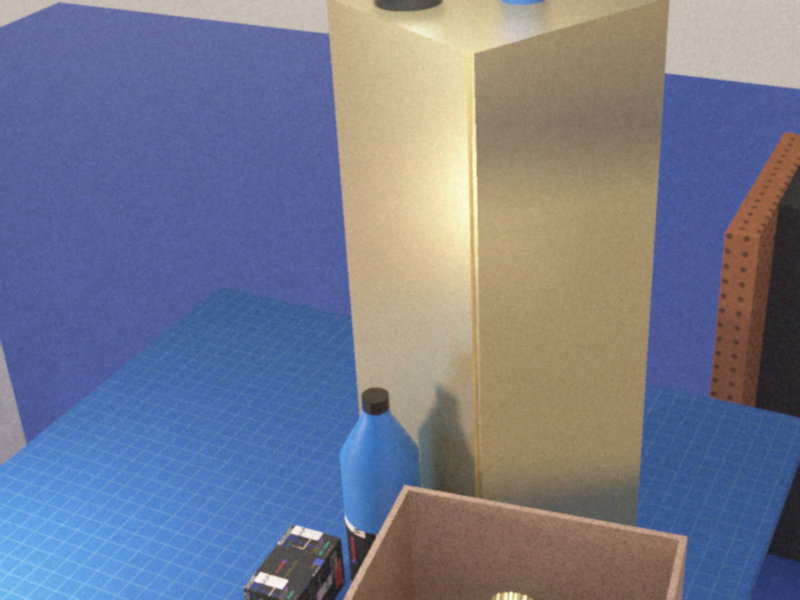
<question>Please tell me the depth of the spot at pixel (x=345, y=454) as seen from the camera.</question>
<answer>1.33 m.</answer>
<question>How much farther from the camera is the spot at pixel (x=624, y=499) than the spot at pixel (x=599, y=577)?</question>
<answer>0.20 m.</answer>
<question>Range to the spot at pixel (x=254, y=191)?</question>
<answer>4.67 m.</answer>
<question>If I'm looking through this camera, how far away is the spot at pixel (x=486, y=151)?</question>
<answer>1.13 m.</answer>
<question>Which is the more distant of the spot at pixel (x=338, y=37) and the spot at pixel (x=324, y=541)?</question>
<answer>The spot at pixel (x=324, y=541).</answer>
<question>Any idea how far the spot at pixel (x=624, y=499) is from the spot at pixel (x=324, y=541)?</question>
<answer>0.37 m.</answer>
